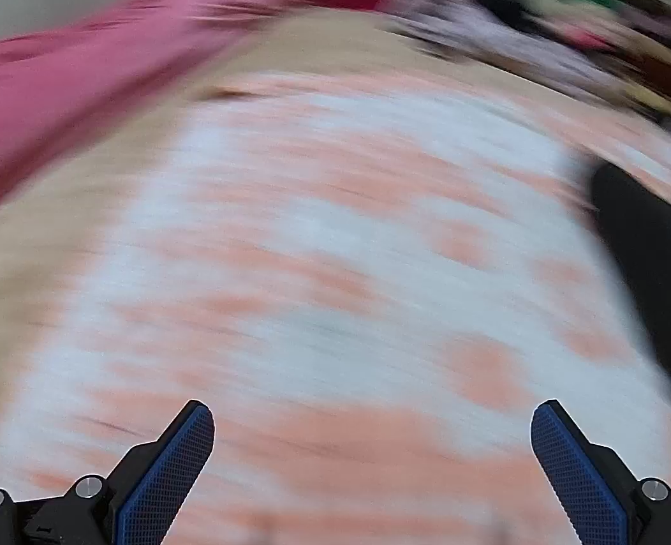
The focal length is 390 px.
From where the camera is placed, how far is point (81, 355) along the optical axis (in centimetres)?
20.9

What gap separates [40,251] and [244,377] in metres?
0.249

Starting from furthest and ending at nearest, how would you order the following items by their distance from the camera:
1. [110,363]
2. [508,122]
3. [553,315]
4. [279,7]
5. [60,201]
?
[279,7], [508,122], [60,201], [553,315], [110,363]

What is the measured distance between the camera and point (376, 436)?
181 mm

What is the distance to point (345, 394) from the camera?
199 mm

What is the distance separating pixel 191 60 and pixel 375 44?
0.426 m

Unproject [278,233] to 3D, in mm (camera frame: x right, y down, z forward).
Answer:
(-42, -29, 288)

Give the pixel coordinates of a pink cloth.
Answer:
(20,103)

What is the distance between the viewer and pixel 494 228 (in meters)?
0.311

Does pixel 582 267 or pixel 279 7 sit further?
pixel 279 7

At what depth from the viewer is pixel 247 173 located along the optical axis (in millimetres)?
353

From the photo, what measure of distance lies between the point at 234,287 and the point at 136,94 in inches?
19.43

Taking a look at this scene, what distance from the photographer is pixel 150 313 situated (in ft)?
0.776

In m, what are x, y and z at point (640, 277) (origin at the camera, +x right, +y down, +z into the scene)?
(0.227, 0.000, 0.230)

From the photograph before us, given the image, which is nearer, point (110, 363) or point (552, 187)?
point (110, 363)

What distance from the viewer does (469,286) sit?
261 mm

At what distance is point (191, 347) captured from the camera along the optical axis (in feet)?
0.715

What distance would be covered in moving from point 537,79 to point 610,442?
0.834m
